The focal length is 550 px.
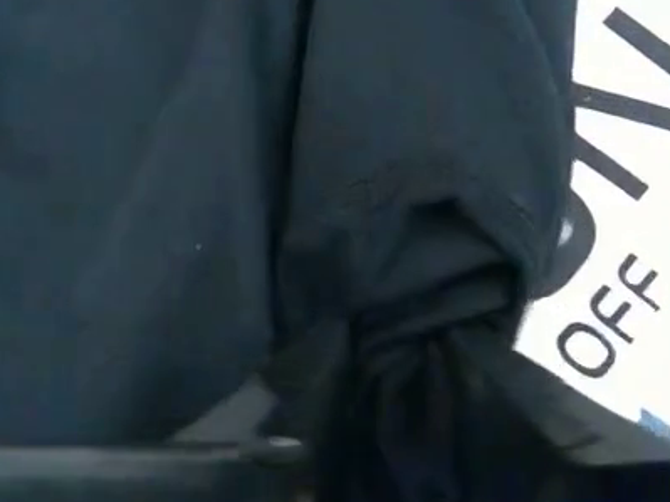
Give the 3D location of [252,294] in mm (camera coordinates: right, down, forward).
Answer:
(-17, 9, 111)

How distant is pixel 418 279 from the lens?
0.10 m

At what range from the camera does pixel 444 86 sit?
110 mm

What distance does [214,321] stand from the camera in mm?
112

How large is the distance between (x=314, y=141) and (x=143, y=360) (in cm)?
5.8

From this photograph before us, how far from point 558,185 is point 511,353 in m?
0.04

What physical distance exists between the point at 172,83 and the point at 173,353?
0.06 meters

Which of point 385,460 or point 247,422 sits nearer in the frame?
point 247,422

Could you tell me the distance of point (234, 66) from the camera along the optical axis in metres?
0.12

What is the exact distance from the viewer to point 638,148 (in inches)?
4.42

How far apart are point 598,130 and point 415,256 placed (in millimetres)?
48

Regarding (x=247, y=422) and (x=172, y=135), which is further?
(x=172, y=135)

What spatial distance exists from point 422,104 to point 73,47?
3.31 inches

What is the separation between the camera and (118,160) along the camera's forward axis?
122 millimetres

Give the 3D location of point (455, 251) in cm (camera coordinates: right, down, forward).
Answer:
(2.3, 0.0, 10.3)

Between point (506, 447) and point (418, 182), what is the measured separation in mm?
52

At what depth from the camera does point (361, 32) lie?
11.3cm

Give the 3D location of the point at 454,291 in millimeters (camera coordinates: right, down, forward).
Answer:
(22, 8, 103)

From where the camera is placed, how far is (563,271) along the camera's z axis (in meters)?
0.11

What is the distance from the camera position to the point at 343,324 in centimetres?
9.7
